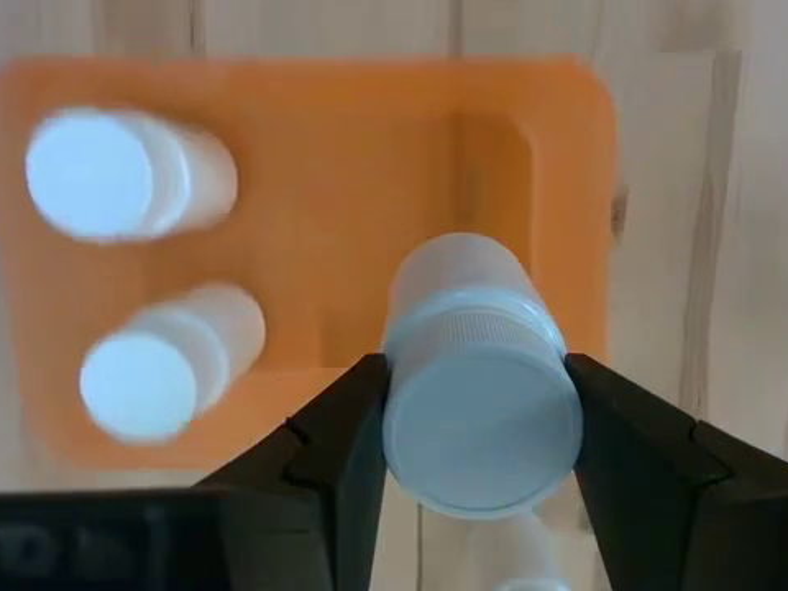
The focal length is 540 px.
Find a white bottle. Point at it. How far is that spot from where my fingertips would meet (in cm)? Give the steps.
Where the fingertips would meet: pixel (488, 385), depth ≈ 10.9 cm
White bottle: pixel (132, 173), depth ≈ 14.9 cm
Ahead = object depth − fingertip depth = 14.9 − 10.9 = 4.0 cm
Right of the fingertips ≈ -9.6 cm
Down from the fingertips ≈ -5.3 cm
Total distance = √(ahead² + right² + down²) = √(4.0² + (-9.6)² + (-5.3)²) = 11.7 cm
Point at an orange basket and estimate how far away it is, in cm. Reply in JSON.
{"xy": [398, 153], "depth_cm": 22.1}
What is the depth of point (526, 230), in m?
0.23
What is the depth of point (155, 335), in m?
0.16
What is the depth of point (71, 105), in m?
0.21
